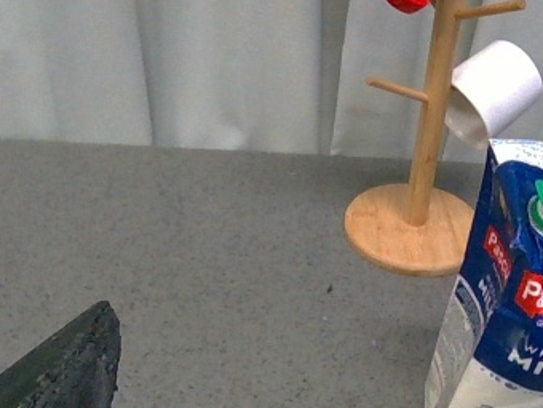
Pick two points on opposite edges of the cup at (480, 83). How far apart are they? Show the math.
Physical size ~ 6.3 cm
Opposite edges: (462, 64), (515, 119)
Size in pixels = sqrt((515 - 462)**2 + (119 - 64)**2) = 76 px
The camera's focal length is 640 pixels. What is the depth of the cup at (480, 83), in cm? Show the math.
Distance from the camera = focal length * physical size / size in pixels = 640 * 6.3 / 76 = 53.1 cm
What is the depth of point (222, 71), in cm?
65.7
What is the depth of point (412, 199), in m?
0.57
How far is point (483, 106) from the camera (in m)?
0.51
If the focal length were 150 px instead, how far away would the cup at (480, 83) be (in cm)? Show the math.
Distance from the camera = focal length * physical size / size in pixels = 150 * 6.3 / 76 = 12.4 cm
